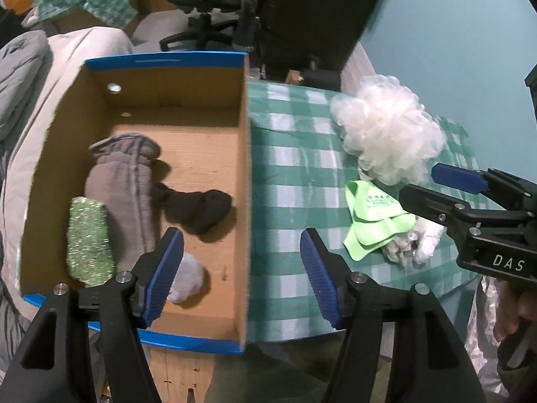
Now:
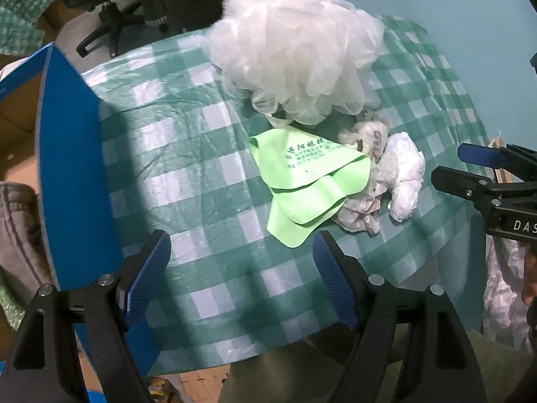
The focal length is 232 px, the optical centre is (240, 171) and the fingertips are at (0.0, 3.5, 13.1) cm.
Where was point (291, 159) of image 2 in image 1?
[369, 202]
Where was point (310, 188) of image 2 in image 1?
[377, 223]
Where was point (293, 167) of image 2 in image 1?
[369, 208]
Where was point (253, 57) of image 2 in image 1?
[372, 133]
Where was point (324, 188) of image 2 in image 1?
[386, 225]
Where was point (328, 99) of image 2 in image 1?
[403, 172]
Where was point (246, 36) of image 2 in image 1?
[372, 118]
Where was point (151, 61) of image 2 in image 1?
[286, 99]
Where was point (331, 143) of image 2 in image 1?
[394, 200]
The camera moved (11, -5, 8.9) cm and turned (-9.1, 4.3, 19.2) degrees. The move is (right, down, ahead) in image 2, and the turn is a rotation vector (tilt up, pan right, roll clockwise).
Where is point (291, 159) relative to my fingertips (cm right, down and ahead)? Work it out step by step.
Match in image 1: (369, 202)
Lens distortion: too large to triangulate
Estimated depth: about 21.2 cm
Right of the camera = (x - centre x) * depth / focal length = (291 - 240) * 21.2 / 232 = 4.7 cm
Down from the camera = (y - centre y) * depth / focal length = (159 - 171) * 21.2 / 232 = -1.1 cm
From the fingertips = (right, down, depth) - fingertips = (4.7, -1.1, 21.2) - (0.0, 3.5, 13.1) = (4.7, -4.6, 8.1) cm
Between the fingers? no
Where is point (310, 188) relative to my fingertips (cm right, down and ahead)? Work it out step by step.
Match in image 1: (377, 223)
Lens distortion: too large to triangulate
Estimated depth: about 19.7 cm
Right of the camera: about 6.2 cm
Down from the camera: about 1.5 cm
From the fingertips = (right, down, depth) - fingertips = (6.2, 1.5, 19.7) - (0.0, 3.5, 13.1) = (6.2, -2.0, 6.6) cm
Between the fingers? no
